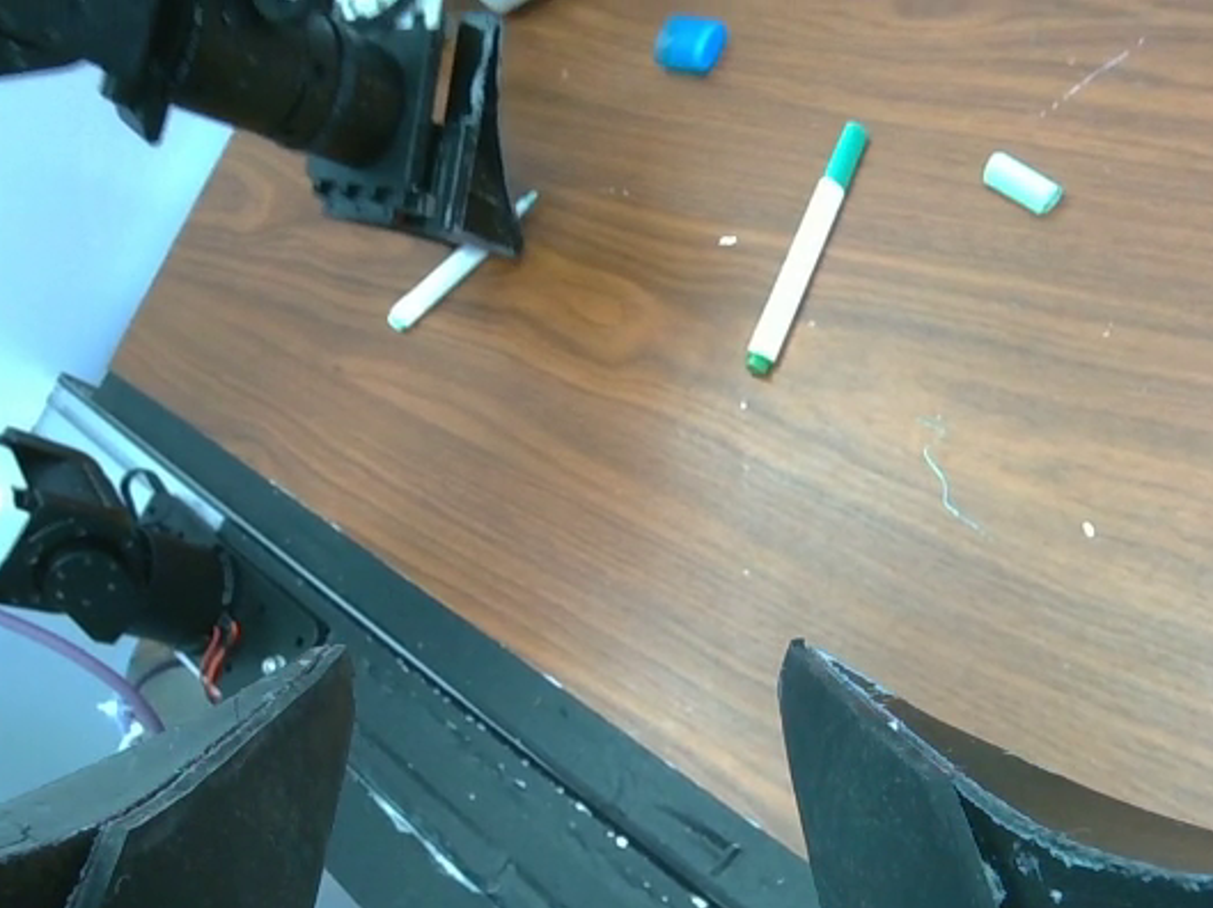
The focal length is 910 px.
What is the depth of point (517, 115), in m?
0.533
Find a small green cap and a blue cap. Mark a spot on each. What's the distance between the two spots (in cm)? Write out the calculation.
Small green cap: pixel (851, 143), depth ≈ 40.6 cm
Blue cap: pixel (686, 49), depth ≈ 46.2 cm
Gap across the image ≈ 10.1 cm
Depth gap = 46.2 - 40.6 = 5.6 cm
Distance = √(gap across the image² + depth gap²) = √(10.1² + 5.6²) = 11.5 cm
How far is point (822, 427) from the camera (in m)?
0.390
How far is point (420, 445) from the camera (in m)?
0.507
